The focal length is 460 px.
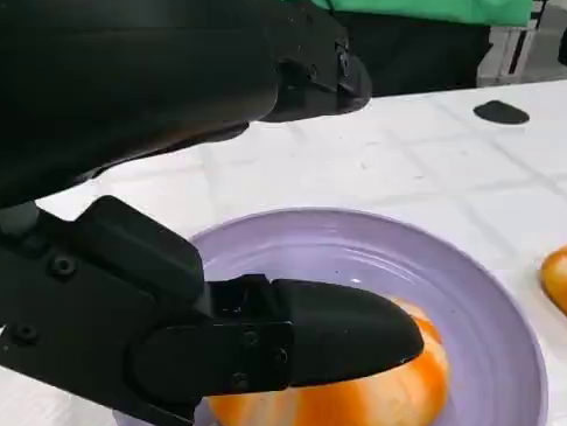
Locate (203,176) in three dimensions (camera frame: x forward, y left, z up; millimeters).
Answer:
(397, 68, 31)

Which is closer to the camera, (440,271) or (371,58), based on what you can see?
(440,271)

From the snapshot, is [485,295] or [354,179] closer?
[485,295]

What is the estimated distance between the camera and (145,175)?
1.313 feet

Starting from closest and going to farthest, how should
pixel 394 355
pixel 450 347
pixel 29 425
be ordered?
1. pixel 394 355
2. pixel 29 425
3. pixel 450 347

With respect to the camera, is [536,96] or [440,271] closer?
[440,271]

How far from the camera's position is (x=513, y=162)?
0.415m

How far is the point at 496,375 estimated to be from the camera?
21.3 cm

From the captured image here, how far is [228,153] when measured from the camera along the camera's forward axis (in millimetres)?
434

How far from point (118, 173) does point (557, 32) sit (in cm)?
157.3

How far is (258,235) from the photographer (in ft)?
0.953

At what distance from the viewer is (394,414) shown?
162 millimetres

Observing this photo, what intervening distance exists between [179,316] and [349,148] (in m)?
0.363

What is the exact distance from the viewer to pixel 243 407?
16.4cm

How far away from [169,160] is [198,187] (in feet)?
0.192

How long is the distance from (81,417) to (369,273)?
6.78 inches

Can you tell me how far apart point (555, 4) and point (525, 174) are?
1.882 feet

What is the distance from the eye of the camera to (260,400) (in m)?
0.160

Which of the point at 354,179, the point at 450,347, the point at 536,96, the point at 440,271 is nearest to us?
the point at 450,347

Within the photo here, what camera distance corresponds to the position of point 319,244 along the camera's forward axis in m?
0.293

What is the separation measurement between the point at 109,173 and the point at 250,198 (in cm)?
13.4

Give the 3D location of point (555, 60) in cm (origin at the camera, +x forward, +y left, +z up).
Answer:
(152.6, -90.0, 50.7)

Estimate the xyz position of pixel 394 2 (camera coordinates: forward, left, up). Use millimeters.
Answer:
(666, -159, 301)
